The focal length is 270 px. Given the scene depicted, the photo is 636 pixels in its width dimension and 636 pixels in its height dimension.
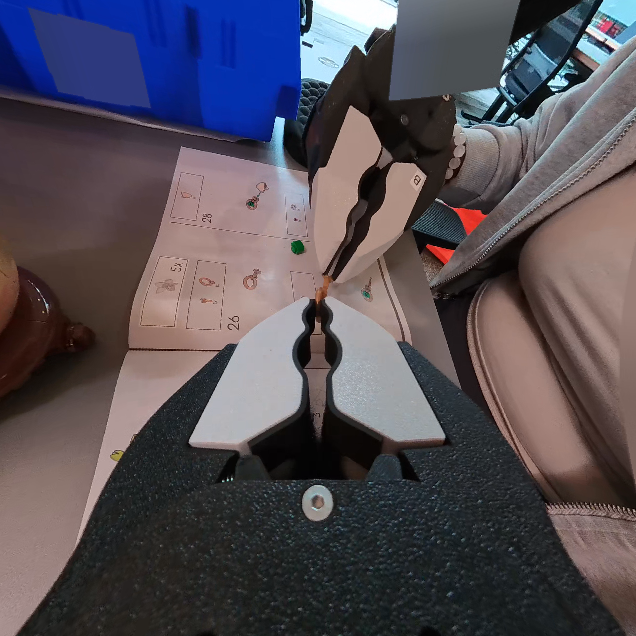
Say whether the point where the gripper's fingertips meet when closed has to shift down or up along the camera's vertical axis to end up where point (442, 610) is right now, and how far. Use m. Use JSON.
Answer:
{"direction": "down", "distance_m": 0.051}

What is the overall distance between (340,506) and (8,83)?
0.340 m

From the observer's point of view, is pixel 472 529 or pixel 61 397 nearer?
pixel 472 529

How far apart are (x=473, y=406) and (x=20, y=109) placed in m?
0.354

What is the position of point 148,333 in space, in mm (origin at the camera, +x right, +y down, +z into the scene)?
(-95, 9, 149)

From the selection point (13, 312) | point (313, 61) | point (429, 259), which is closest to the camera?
point (13, 312)

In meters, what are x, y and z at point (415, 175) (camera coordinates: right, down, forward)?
(0.062, -0.090, 0.169)

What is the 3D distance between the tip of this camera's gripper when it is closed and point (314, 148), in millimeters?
91

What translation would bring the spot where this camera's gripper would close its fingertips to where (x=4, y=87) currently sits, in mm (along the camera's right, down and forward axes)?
(-238, -166, 58)

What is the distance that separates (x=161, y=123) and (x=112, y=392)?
239 mm

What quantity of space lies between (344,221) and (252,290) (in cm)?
7.7

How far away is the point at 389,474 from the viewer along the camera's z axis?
0.187 feet

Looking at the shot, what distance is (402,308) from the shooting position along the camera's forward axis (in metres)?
0.213

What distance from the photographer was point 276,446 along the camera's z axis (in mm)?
68

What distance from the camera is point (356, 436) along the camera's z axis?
0.068m

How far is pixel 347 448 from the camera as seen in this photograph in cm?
7.3

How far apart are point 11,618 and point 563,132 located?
1.390 feet

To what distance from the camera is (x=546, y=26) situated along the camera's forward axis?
1842mm

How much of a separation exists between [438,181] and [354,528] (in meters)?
0.197

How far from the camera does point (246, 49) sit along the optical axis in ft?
0.641

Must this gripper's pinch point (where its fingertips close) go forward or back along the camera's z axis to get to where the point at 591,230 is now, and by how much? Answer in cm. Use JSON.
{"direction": "forward", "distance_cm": 5.5}

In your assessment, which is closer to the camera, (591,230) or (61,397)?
(61,397)

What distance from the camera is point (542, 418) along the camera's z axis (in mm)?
200

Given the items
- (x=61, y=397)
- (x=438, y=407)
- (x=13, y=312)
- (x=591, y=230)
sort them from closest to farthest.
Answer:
1. (x=438, y=407)
2. (x=13, y=312)
3. (x=61, y=397)
4. (x=591, y=230)

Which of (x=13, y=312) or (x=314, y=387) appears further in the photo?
(x=314, y=387)

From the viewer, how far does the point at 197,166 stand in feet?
0.752

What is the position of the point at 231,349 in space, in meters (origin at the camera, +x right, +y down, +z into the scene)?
(-0.030, 0.011, 0.094)
